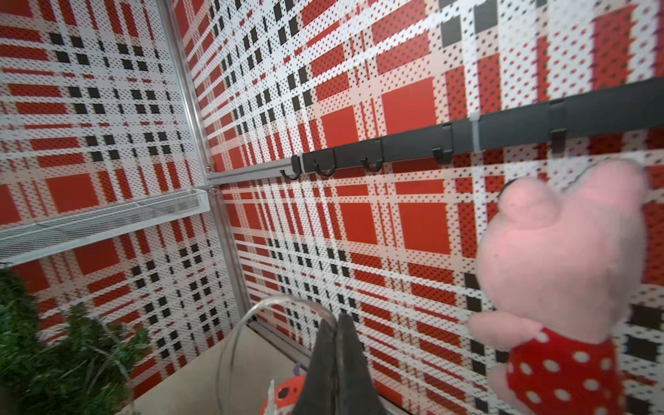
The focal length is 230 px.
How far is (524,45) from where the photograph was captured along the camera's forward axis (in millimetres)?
210

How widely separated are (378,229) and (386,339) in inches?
8.65

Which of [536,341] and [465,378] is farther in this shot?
[465,378]

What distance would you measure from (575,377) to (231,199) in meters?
0.735

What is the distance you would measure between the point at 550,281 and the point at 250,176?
0.520 metres

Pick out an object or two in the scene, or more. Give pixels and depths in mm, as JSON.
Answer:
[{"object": "pink plush", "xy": [561, 268], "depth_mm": 160}]

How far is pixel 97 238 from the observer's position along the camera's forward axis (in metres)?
0.499

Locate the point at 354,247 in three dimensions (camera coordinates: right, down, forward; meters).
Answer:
(0.037, 0.075, 0.431)

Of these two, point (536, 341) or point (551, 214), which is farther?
point (536, 341)

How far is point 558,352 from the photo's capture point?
178 mm

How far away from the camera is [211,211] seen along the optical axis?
0.739 metres

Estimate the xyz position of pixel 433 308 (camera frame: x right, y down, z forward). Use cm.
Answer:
(15.4, 15.2, 36.1)

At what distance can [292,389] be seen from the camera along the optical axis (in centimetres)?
40.2

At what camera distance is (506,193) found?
17.8cm

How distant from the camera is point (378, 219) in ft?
1.237

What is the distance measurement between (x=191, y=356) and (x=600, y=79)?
38.73 inches

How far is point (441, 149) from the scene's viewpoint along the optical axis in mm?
241

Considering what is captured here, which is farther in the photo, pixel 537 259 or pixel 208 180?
pixel 208 180
